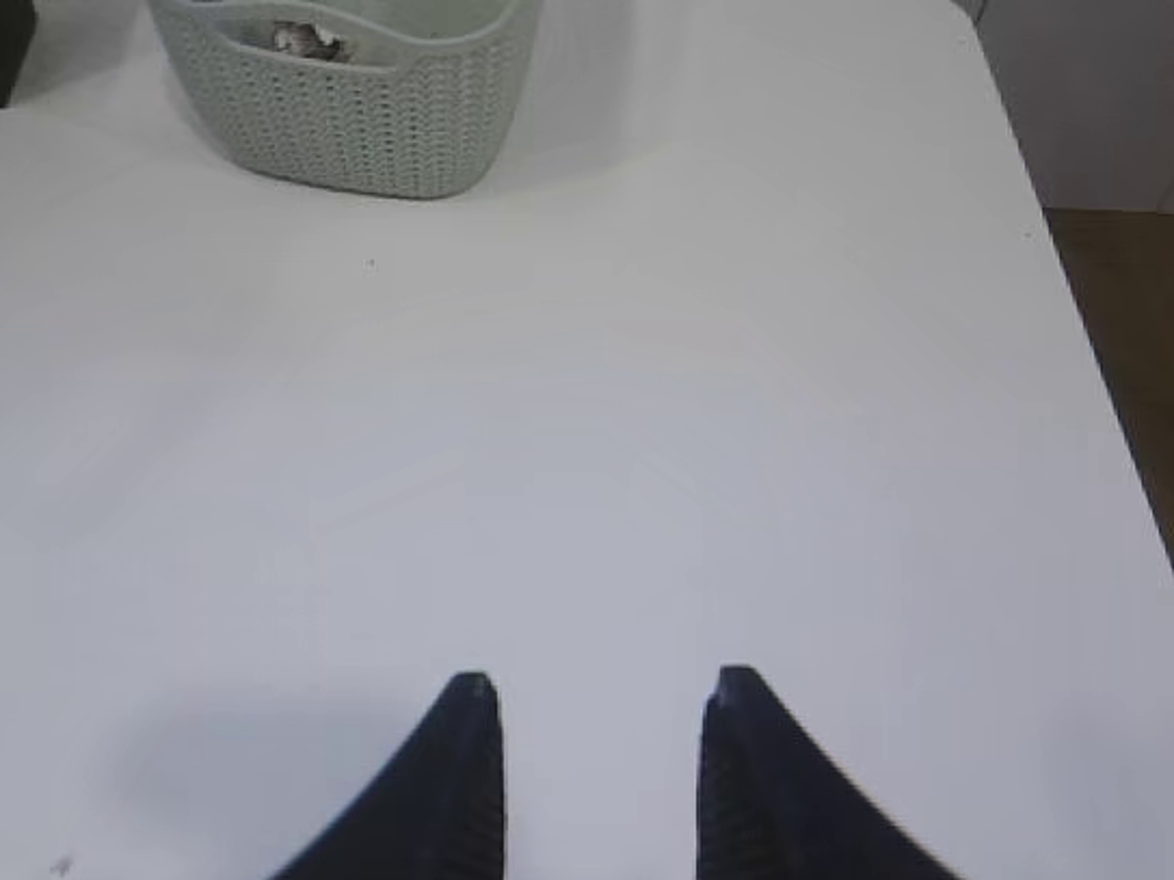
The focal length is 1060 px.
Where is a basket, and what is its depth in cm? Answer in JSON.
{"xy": [409, 117], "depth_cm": 42.9}
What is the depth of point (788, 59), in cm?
57.1
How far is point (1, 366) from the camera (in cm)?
40.9
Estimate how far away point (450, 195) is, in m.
0.48
